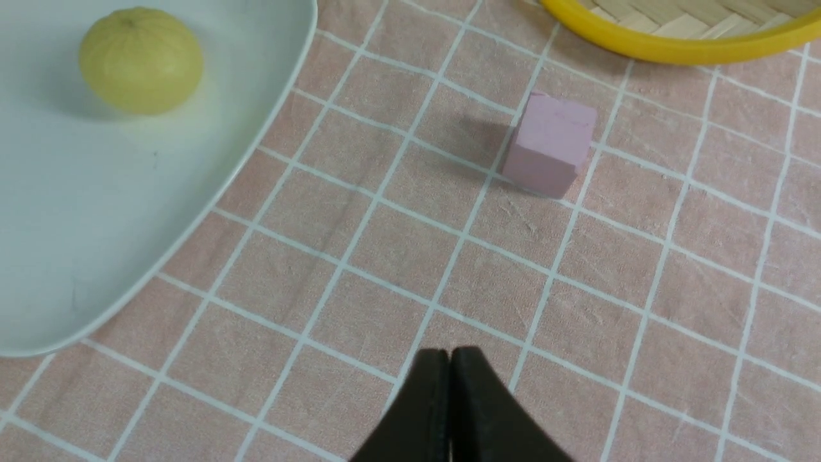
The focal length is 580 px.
depth of the white plate
[cm] Roughly is fine. Number only.
29
Determine the physical width of the pink cube. [cm] Roughly is fine. Number only.
4
If you measured straight from the white plate at (x=115, y=180) to the pink cube at (x=548, y=148) with a ruler, what would you get? [cm] Roughly is fine. Number only.
21
